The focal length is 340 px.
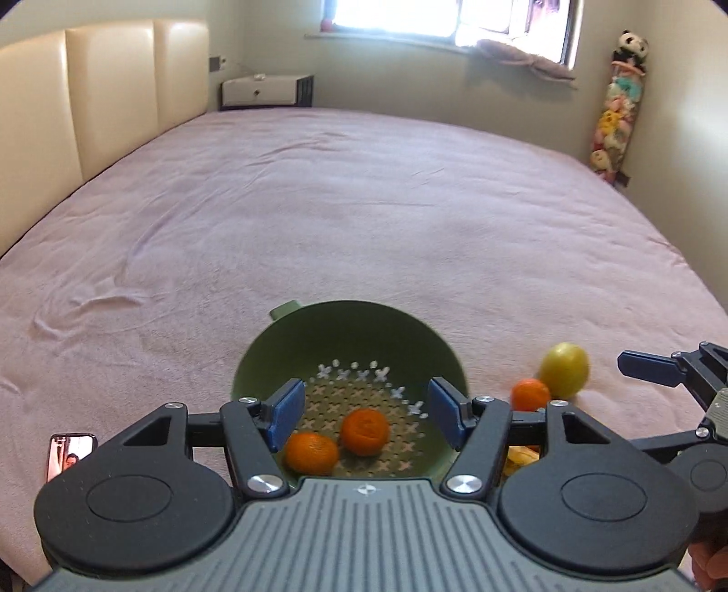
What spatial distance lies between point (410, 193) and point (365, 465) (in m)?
0.614

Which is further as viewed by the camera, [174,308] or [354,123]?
[354,123]

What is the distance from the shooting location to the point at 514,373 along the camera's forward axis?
0.386 metres

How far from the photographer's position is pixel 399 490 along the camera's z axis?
60 mm

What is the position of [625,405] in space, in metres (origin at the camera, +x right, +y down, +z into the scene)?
(0.350, 0.137, 0.345)

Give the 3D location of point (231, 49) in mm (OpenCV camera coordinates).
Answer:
(-849, -1608, 1570)

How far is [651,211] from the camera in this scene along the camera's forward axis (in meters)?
1.598

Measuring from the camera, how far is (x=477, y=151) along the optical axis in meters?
1.086

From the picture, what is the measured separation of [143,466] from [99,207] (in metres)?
0.886

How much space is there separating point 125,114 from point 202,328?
3.394 ft

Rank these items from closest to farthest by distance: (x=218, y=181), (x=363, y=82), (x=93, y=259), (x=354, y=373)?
(x=354, y=373), (x=93, y=259), (x=218, y=181), (x=363, y=82)

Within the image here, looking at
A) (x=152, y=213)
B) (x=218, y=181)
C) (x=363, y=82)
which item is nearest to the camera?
(x=152, y=213)

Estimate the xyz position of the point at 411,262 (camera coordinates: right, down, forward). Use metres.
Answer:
(0.073, -0.067, 0.541)

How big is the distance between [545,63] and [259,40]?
1906 millimetres

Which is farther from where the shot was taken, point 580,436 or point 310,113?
point 310,113

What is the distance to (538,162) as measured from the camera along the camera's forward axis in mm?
1121

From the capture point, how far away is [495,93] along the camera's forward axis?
6.081ft

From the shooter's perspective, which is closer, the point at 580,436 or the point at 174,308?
the point at 580,436

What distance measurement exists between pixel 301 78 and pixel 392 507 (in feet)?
7.052

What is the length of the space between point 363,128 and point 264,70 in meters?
1.320

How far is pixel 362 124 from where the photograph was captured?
122.9 cm

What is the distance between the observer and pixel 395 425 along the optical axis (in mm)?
332

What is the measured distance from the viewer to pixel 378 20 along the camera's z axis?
1658 millimetres
